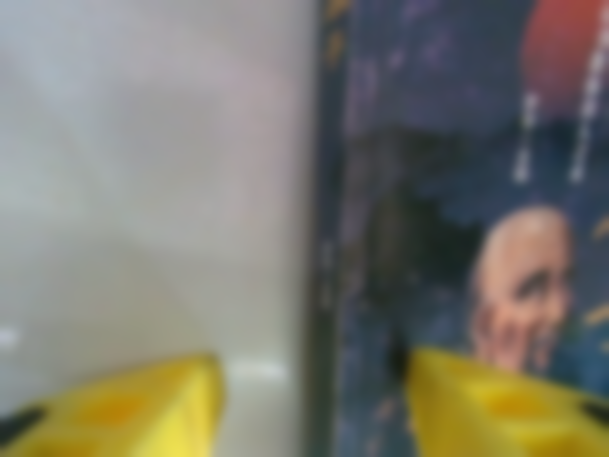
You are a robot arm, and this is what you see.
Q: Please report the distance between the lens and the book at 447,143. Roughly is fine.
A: That's 3 inches.
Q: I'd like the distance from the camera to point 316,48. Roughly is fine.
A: Roughly 3 inches from the viewpoint.
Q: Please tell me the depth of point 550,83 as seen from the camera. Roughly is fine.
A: That's 4 inches.
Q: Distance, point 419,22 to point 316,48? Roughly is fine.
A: Somewhere around 1 inch.
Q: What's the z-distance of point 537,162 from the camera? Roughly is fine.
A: The camera is 4 inches from point 537,162.
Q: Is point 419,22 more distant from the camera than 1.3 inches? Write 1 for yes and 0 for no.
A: 1
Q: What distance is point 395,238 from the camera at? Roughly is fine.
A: 3 inches, roughly.
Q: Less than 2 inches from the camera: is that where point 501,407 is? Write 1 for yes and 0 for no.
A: 0
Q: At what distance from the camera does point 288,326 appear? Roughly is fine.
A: I'd say 4 inches.
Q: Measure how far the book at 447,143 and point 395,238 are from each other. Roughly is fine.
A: approx 1 inch
